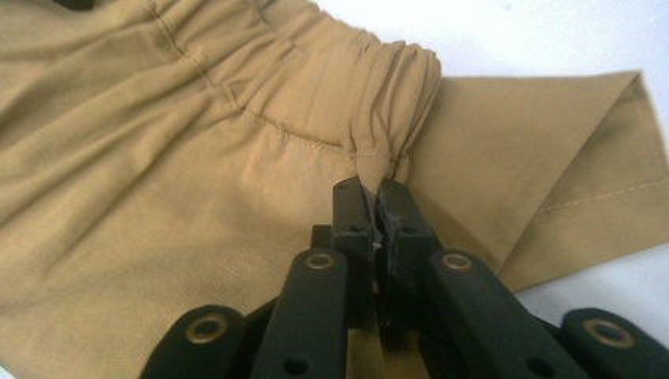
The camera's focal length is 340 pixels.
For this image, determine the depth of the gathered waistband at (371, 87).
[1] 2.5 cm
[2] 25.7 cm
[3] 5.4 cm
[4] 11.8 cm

[4]

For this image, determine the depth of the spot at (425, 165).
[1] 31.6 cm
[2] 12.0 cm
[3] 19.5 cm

[2]

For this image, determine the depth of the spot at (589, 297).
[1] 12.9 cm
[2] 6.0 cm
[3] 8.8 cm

[3]

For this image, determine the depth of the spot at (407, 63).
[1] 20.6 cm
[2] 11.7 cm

[2]

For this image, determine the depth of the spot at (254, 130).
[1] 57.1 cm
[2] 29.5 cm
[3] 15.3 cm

[3]

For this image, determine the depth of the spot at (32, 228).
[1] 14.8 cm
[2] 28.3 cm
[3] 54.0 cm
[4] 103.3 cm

[1]

